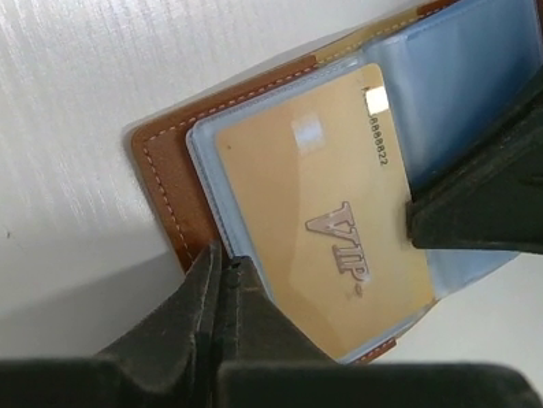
Q: from the fingertips, is the pocketed tan-gold card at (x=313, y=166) under 20 mm away
A) No
B) Yes
A: A
